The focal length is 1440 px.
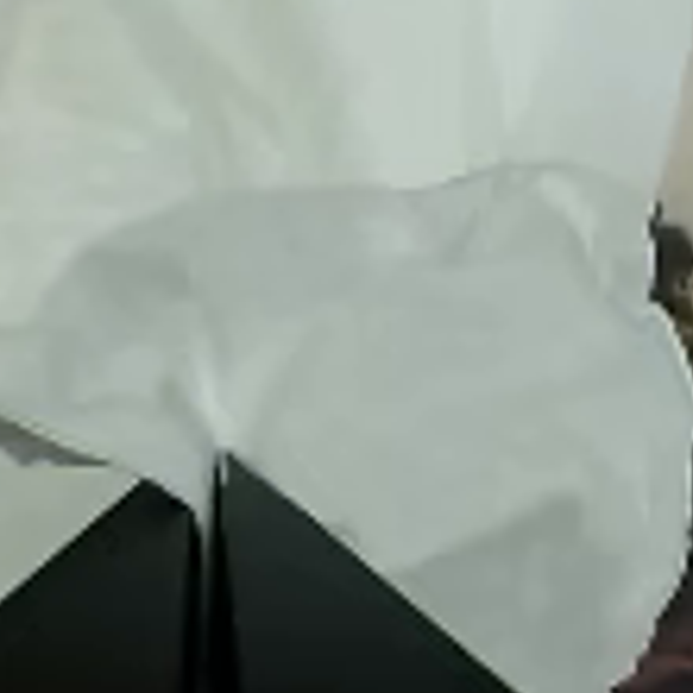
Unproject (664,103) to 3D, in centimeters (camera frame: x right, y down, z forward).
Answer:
(9.2, -7.1, 43.1)

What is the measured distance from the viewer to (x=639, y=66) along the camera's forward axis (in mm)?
429

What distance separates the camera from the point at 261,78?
1.317ft

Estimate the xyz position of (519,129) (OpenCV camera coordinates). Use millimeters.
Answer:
(50, -63, 425)

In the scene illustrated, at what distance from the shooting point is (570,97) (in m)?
0.426

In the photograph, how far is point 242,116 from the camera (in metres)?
0.386

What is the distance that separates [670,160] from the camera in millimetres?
431

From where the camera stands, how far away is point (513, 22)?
42.3 cm

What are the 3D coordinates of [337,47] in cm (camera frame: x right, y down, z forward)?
(-0.3, -8.5, 41.1)

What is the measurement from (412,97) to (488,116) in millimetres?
23

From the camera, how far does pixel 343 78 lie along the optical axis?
410 millimetres

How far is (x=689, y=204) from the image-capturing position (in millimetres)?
432

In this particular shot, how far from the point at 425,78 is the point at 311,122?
0.121 ft

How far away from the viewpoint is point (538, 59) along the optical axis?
42.5 centimetres
